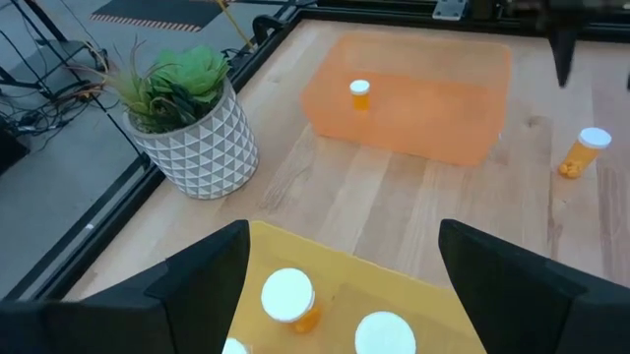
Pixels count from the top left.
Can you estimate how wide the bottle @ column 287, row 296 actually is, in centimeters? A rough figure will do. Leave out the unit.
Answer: 4
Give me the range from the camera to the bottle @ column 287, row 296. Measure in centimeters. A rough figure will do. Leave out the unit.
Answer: 27
